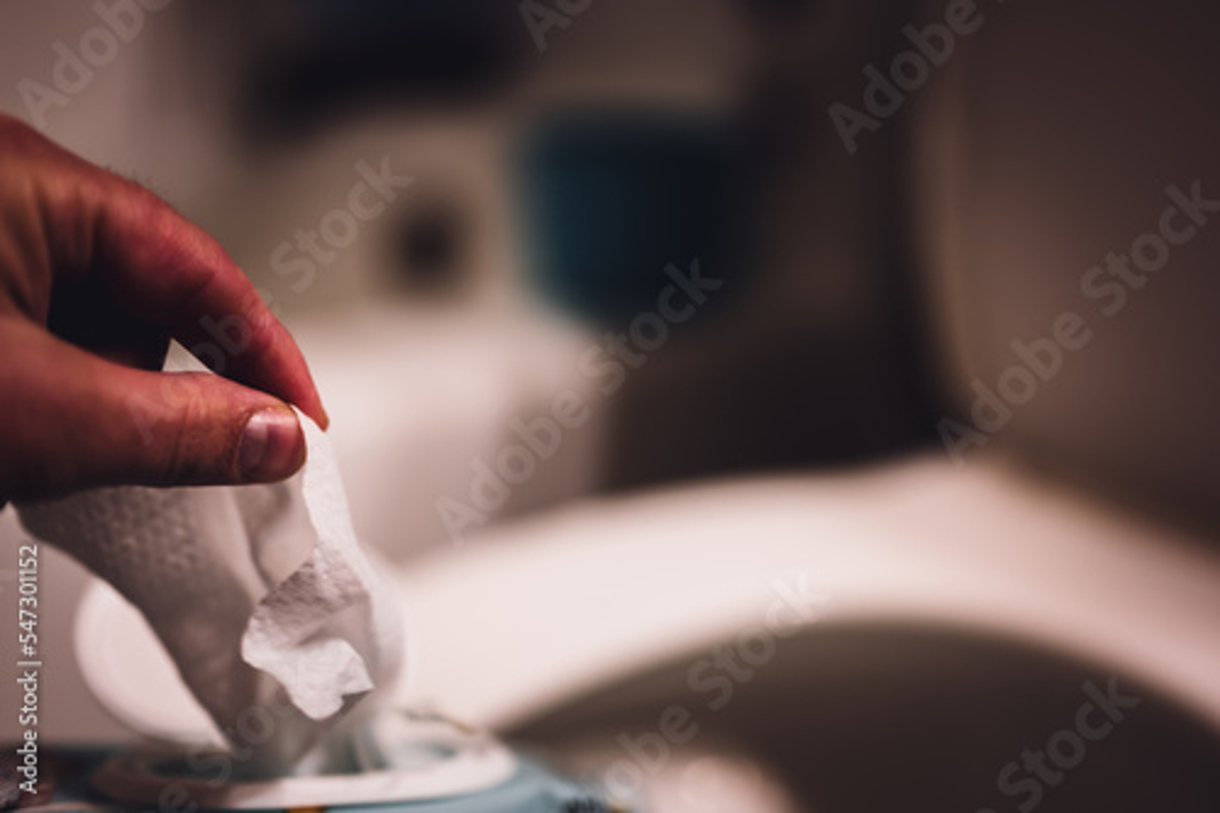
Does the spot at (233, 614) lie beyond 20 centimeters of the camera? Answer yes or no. Yes.
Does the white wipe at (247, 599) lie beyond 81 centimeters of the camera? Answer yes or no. No.
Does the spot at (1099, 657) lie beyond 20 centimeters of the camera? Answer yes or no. Yes.
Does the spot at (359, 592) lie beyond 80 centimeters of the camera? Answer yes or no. No.
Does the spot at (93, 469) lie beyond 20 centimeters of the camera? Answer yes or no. Yes.
